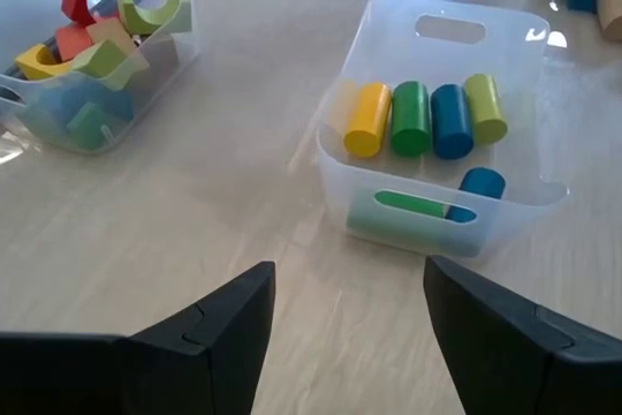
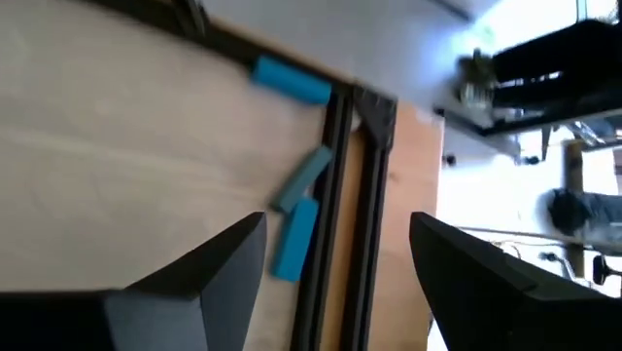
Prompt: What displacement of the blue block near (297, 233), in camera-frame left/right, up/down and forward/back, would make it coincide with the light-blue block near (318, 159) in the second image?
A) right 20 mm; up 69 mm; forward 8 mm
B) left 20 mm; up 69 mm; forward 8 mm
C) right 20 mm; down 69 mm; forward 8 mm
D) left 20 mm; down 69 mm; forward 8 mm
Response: A

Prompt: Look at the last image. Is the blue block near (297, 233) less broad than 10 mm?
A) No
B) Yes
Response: A

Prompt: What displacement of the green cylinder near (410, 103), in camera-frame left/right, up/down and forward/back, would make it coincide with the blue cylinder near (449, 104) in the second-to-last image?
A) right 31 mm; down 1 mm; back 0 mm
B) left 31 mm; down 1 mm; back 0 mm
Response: A

